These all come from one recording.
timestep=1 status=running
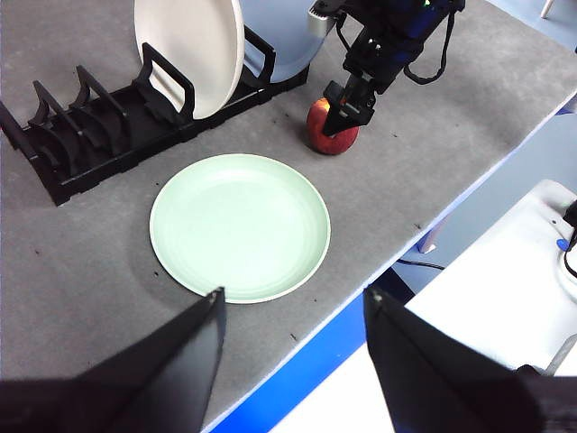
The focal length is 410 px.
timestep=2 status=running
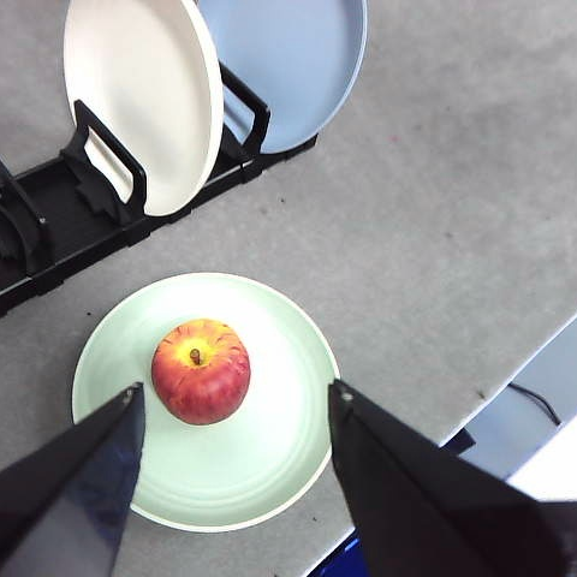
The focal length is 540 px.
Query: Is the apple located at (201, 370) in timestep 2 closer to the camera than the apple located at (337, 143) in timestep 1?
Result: yep
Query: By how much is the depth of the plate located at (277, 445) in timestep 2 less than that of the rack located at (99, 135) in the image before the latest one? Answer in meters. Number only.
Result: 0.101
